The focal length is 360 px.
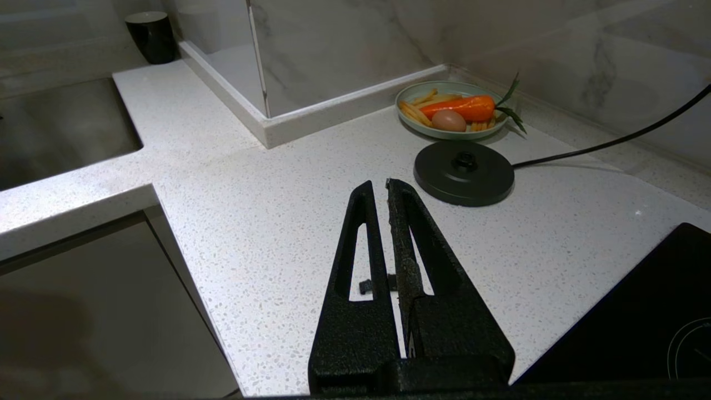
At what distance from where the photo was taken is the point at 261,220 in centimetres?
46.4

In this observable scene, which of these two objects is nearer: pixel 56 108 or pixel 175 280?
pixel 175 280

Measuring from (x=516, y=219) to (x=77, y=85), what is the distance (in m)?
0.95

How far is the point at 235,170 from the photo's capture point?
0.54 meters

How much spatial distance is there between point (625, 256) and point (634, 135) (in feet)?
0.62

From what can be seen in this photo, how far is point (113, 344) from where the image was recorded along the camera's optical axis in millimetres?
665

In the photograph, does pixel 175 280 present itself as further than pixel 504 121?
Yes

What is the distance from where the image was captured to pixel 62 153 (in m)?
0.86

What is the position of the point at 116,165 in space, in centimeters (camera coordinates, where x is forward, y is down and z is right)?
(55.7, -5.6, -37.6)

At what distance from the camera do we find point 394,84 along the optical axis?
68.1cm

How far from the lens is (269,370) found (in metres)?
0.32

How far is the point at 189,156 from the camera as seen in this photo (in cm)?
57.3

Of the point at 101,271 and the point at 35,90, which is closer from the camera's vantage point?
the point at 101,271

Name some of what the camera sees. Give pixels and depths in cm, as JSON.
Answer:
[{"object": "counter", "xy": [249, 223], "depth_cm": 46.0}, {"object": "black hob", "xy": [639, 322], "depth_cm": 34.4}]

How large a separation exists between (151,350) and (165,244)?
0.27 meters

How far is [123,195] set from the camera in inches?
20.15

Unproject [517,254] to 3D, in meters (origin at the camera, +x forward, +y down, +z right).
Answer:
(0.416, 0.061, 0.185)

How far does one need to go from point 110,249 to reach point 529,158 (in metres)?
0.67
